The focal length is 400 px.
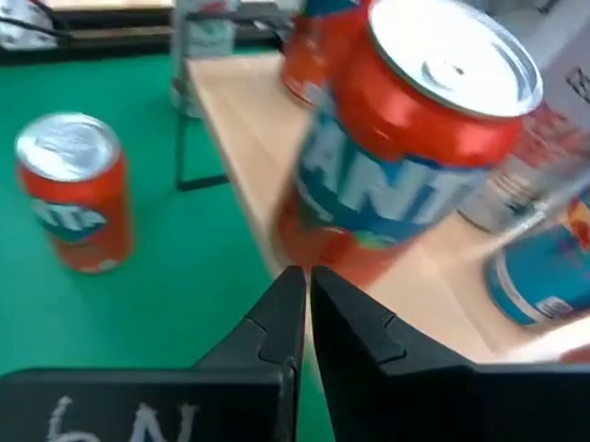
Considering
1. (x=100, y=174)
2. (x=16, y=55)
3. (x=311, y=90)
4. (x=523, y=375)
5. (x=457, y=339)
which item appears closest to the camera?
(x=523, y=375)

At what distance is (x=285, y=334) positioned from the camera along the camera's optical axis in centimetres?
6.8

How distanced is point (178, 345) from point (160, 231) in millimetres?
105

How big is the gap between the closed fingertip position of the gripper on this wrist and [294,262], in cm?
7.8

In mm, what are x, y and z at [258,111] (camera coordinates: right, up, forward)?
(-24, 72, 259)

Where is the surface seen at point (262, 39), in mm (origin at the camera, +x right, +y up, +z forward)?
(-44, 242, 525)

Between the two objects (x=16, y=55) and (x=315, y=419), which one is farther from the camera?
(x=16, y=55)

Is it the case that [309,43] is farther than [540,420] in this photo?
Yes

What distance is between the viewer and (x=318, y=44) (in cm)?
24.0

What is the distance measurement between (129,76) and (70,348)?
0.31 meters

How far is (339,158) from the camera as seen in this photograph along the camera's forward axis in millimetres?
130

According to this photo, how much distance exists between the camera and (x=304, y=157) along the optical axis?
0.15 metres

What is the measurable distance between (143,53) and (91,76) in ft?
0.23

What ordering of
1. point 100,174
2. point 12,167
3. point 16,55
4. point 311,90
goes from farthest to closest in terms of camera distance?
point 16,55, point 12,167, point 311,90, point 100,174

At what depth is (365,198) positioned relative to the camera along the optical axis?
0.13 meters

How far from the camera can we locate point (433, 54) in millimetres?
116

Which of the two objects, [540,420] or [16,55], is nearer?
[540,420]

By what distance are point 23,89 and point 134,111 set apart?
0.375ft

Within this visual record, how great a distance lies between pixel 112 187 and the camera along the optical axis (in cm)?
24.7

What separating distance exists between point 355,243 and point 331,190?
0.03m

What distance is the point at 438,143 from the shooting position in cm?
11.2

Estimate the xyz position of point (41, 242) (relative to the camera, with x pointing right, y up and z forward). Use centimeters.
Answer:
(-21.2, -1.8, 32.1)

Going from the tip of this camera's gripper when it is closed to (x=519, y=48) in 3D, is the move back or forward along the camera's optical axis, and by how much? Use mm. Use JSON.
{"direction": "forward", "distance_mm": 23}

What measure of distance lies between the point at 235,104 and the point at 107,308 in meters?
0.19

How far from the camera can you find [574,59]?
17.9 centimetres

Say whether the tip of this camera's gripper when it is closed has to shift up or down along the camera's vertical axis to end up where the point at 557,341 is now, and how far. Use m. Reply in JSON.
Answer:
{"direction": "down", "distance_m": 0.049}

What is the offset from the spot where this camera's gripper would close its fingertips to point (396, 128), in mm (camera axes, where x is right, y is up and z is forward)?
(23, 43, 3)
